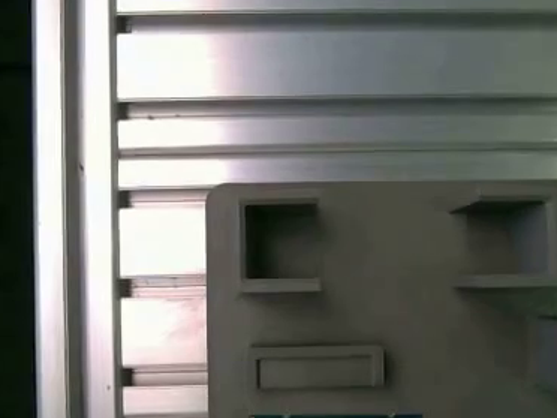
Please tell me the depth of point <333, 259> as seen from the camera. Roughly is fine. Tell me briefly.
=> Maybe 10 inches.
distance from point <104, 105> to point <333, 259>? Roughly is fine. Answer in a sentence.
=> That's roughly 5 inches.
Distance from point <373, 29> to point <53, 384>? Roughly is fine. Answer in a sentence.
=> I get 9 inches.
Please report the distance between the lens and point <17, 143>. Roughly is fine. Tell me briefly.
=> Somewhere near 45 inches.
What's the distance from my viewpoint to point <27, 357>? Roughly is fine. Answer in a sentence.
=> The camera is 43 inches from point <27, 357>.
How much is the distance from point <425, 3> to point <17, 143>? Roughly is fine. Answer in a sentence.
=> My estimate is 40 inches.
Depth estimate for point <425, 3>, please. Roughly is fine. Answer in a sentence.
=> It's 11 inches away.
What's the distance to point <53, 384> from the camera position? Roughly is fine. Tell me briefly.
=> Maybe 10 inches.
